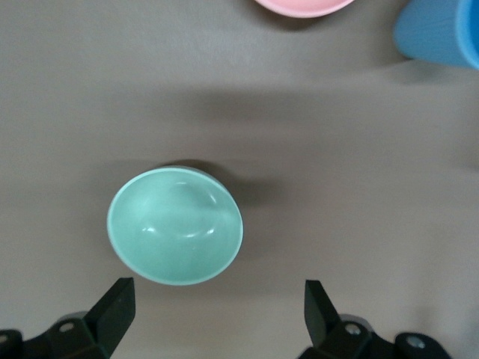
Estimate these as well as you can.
Operator: Is the green bowl near (175,224) left or right of the gripper, and by how much?
A) left: 6 cm
B) right: 6 cm
Robot: A
Operator: What is the distance between the camera and the green bowl near (175,224)?
A) 48 cm
B) 34 cm
C) 68 cm
Robot: B
